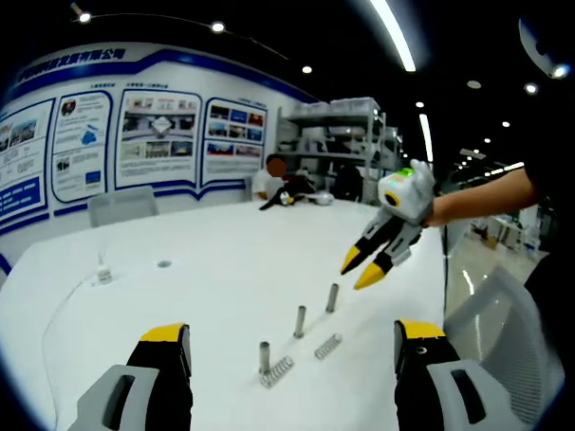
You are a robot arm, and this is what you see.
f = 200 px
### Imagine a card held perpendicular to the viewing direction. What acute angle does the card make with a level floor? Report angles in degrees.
77

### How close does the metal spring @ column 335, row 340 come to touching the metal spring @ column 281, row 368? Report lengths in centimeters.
3.7

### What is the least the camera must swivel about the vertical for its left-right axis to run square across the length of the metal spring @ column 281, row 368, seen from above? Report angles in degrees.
35

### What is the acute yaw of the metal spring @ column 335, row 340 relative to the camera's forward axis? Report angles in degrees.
45

